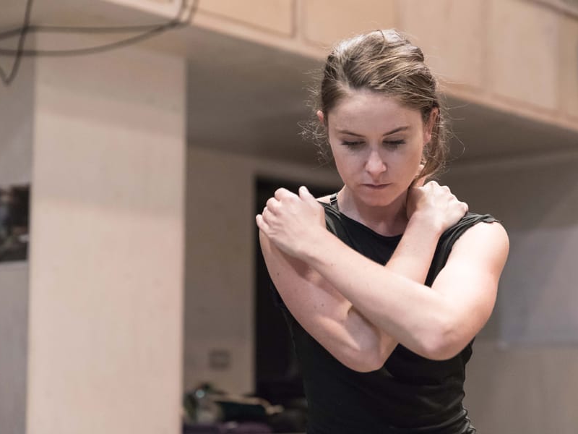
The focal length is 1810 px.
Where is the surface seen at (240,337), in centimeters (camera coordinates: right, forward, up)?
(-30, 1127, -75)

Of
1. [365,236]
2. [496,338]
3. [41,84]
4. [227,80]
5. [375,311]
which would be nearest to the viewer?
[375,311]

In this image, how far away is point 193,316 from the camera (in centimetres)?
1081

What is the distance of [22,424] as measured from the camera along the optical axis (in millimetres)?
6345

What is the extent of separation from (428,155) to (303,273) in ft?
1.45

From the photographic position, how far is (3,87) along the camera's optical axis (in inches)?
270

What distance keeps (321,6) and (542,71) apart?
2571 millimetres

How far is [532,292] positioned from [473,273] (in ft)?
29.3

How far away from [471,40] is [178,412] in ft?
9.19

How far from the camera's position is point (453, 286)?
2691 mm

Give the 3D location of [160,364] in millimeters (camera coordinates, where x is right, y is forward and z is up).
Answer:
(-510, 7138, -584)

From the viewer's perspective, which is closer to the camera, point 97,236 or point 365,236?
point 365,236

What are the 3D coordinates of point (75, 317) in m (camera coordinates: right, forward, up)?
(-0.78, 6.60, -0.37)

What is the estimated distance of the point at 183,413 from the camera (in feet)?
28.9

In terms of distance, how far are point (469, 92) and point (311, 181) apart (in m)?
3.98

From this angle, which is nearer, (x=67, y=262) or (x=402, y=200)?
(x=402, y=200)

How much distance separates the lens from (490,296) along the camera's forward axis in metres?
2.75

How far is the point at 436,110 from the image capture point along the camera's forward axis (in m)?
3.03

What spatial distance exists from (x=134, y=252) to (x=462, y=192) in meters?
5.82

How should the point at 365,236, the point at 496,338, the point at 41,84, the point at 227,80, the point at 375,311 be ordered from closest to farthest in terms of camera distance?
the point at 375,311 → the point at 365,236 → the point at 41,84 → the point at 227,80 → the point at 496,338

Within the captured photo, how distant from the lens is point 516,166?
1189cm

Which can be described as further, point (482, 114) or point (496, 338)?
point (496, 338)

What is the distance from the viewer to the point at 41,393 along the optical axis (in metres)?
6.38
